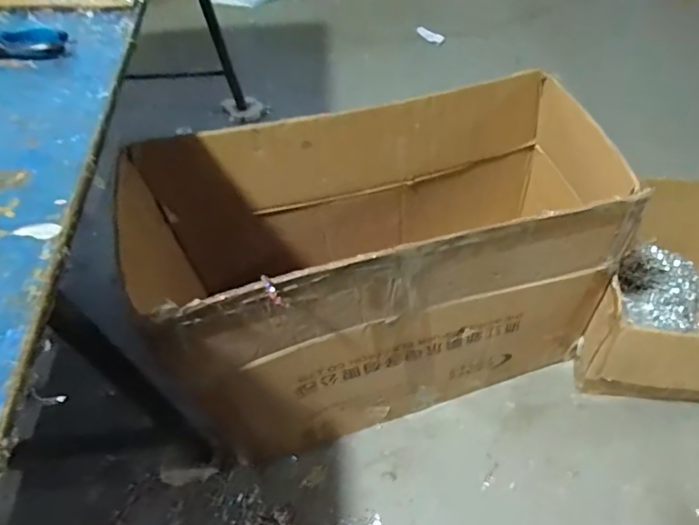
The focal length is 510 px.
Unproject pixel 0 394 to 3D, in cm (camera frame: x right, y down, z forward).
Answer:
(-27.8, 11.2, 47.9)

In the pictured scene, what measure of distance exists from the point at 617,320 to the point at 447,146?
18.54 inches

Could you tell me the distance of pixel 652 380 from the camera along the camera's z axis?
926 mm

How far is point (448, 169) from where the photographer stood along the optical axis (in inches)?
42.74

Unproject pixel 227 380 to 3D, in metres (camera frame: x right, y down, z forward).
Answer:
(-0.181, 0.189, 0.843)

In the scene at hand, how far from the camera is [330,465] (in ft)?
3.544

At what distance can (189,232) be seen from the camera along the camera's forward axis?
1.088m

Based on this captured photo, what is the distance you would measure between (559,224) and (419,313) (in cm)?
26.6

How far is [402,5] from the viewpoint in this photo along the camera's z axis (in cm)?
227.6

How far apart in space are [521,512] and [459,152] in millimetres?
749

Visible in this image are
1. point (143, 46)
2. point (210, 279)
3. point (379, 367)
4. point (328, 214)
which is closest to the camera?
point (379, 367)

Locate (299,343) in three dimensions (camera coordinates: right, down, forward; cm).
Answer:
(-7.0, 12.9, 82.3)

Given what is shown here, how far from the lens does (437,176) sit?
1.085 m

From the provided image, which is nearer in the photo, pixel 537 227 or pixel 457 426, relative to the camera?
pixel 537 227

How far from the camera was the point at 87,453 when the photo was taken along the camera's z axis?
3.822ft

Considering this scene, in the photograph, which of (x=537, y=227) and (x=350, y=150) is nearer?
(x=537, y=227)

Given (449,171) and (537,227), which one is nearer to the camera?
(537,227)

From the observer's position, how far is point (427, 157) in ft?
3.382

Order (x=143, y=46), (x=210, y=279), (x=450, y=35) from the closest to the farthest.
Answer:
(x=210, y=279)
(x=143, y=46)
(x=450, y=35)

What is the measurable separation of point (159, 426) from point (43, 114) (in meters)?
0.674

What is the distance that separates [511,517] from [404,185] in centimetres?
71.2

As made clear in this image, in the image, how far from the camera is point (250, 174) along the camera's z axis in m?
0.963

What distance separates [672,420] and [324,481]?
30.57 inches
